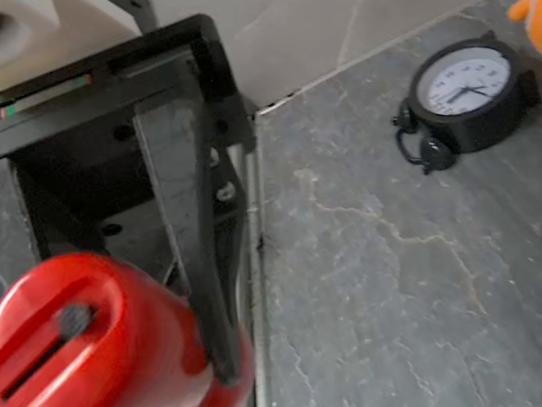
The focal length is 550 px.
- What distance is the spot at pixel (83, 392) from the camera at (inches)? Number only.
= 4.6
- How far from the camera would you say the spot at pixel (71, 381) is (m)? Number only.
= 0.116
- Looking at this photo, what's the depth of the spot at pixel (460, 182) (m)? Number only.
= 0.484
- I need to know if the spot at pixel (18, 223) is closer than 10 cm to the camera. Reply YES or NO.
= NO.
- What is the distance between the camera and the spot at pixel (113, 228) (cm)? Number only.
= 22.4
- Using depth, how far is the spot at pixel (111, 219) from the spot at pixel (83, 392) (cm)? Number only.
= 11.2
